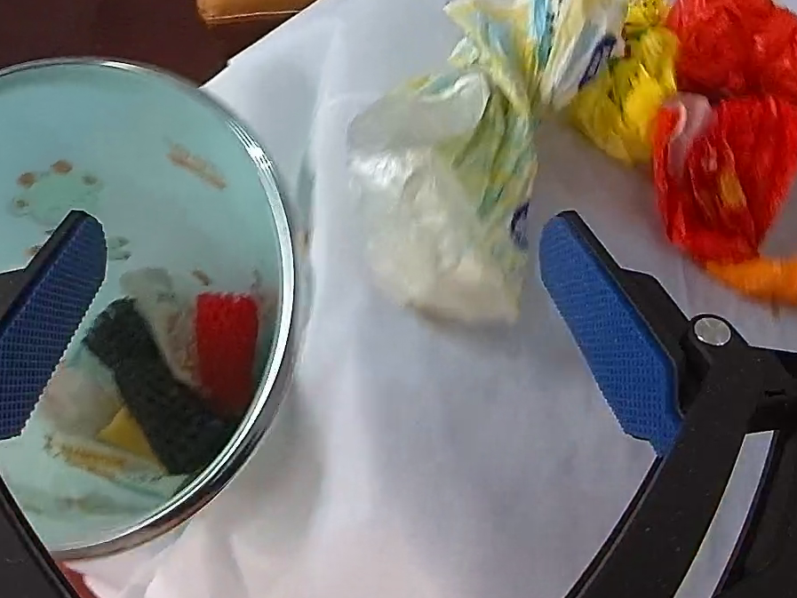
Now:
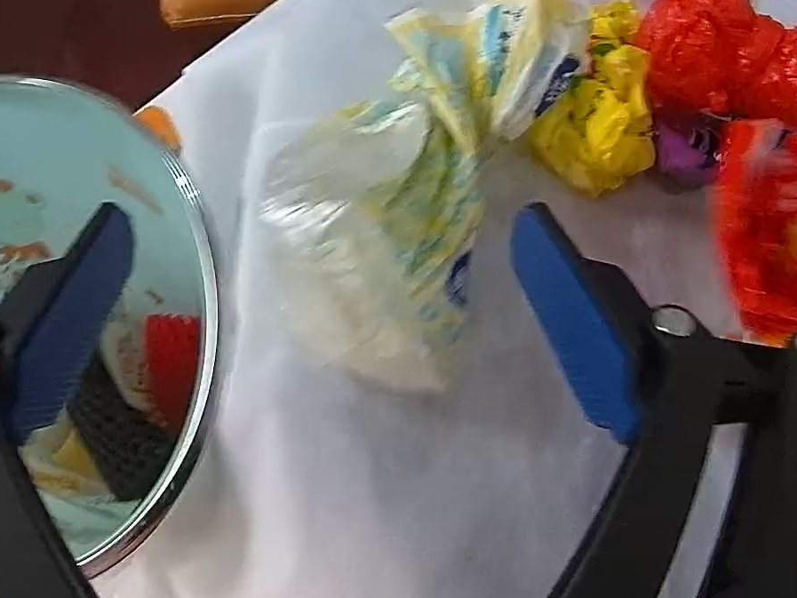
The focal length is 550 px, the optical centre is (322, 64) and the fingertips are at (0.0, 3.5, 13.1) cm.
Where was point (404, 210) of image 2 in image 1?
[470, 166]
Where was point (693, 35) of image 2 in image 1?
[715, 23]
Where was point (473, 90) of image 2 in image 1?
[524, 64]
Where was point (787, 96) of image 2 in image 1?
out of view
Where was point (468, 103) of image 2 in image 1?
[521, 75]
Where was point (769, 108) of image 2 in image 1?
[783, 92]
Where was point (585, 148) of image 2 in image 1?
[623, 121]
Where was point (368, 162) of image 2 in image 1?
[439, 122]
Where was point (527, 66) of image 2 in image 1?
[571, 42]
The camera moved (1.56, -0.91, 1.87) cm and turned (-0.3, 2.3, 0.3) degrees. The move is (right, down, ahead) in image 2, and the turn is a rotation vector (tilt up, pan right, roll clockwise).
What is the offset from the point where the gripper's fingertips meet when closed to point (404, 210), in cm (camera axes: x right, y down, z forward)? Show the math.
Match in image 1: (470, 166)
Lens distortion: small
Without the rotation = (470, 166) rotated by (0.3, -2.3, -0.3) degrees = (447, 161)
Disparity in y = 161 - 210 = -49 px
Pixels from centre = 161 - 64 = 97 px
Depth = (focal length * move down - pixels from centre * move ahead) / disparity = (550 * (-0.91) - 97 * 1.87) / (-49) = (-500.5 - 181.39) / (-49) = -681.89 / (-49) = 13.9 cm
Right of the camera = (x - centre x) * depth / focal length = (404 - 322) * 13.9 / 550 = 2.1 cm
Down from the camera = (y - centre y) * depth / focal length = (210 - 64) * 13.9 / 550 = 3.7 cm
From the fingertips = (right, down, depth) - fingertips = (2.1, 3.7, 13.9) - (0.0, 3.5, 13.1) = (2.1, 0.2, 0.8) cm
Is that point where the fingertips would close? maybe
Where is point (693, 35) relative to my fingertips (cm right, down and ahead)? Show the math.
Match in image 1: (715, 23)
Lens distortion: too large to triangulate
Depth by eye: about 15.4 cm
Right of the camera: about 12.5 cm
Down from the camera: about -1.0 cm
From the fingertips = (right, down, depth) - fingertips = (12.5, -1.0, 15.4) - (0.0, 3.5, 13.1) = (12.5, -4.5, 2.3) cm
Is that point where the fingertips would close? no
